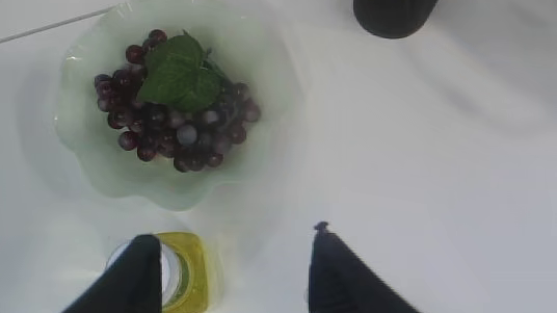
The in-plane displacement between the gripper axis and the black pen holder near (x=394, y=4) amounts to 0.155 meters to the right and 0.015 meters up.
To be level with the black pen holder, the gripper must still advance 0.397 meters.
